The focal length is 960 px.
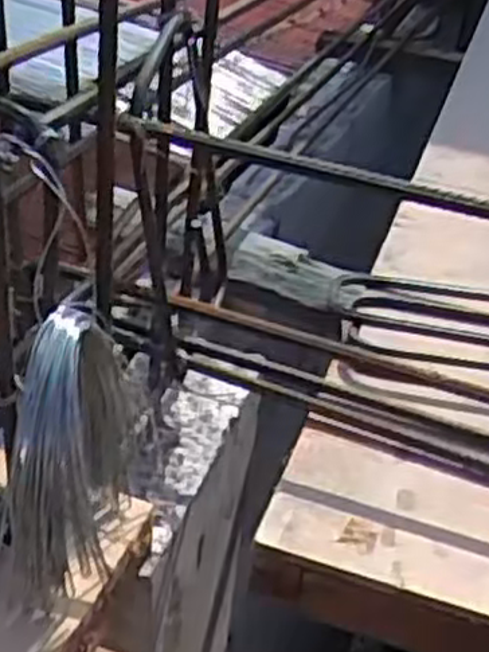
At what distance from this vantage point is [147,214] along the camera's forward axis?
2.349ft

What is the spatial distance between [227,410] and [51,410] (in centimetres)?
37.8

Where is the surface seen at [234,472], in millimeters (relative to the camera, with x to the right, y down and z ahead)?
(-11, 158, 1043)

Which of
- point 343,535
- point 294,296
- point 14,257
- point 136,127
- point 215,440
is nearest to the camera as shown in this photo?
point 136,127

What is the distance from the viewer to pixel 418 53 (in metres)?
2.039

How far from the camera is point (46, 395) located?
1.914 ft

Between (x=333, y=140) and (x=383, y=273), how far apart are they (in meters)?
0.643

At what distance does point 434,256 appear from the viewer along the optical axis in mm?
1101

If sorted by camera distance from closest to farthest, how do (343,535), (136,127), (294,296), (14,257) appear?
(136,127), (343,535), (14,257), (294,296)

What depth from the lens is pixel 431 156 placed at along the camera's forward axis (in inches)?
52.87

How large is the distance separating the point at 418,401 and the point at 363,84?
1.118 metres

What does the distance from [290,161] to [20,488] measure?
0.277 meters

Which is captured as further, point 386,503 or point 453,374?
point 453,374

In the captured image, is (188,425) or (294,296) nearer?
(188,425)

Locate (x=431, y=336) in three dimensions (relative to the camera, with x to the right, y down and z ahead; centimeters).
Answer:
(17.3, 1.0, 90.4)

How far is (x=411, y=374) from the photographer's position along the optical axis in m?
0.855

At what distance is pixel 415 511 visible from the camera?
739mm

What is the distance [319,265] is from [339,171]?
0.515 meters

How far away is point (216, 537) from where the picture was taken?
106.4 cm

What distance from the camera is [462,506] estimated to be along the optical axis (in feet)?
2.468

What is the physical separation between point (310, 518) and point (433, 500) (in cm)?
10.3

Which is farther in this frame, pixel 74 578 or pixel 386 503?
pixel 386 503

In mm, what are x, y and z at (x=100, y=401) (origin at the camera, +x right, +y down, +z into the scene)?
(-103, 53, 677)
